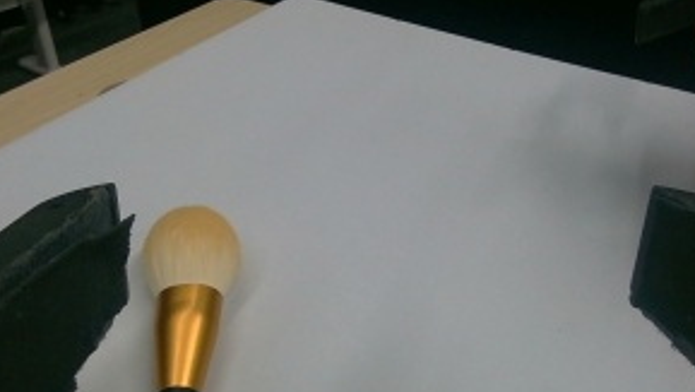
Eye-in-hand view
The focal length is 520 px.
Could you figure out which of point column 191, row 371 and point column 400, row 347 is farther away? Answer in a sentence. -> Checking point column 191, row 371 against point column 400, row 347, the farther from the camera turns out to be point column 400, row 347.
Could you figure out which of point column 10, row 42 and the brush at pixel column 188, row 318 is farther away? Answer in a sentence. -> Checking point column 10, row 42 against the brush at pixel column 188, row 318, the farther from the camera turns out to be point column 10, row 42.
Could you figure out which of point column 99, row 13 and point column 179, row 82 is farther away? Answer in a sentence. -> Checking point column 99, row 13 against point column 179, row 82, the farther from the camera turns out to be point column 99, row 13.
